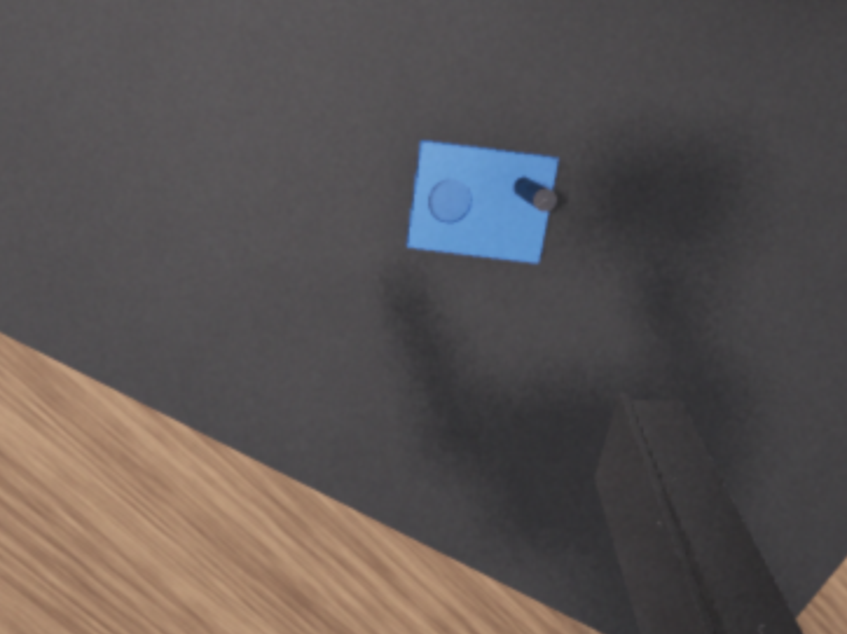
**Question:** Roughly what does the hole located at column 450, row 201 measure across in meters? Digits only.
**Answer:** 0.020

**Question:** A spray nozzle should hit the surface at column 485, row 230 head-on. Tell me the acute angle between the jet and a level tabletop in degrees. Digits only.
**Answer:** 90

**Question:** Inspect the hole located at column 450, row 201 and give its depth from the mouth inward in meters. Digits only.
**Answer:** 0.007

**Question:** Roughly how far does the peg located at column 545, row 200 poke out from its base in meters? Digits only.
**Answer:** 0.049

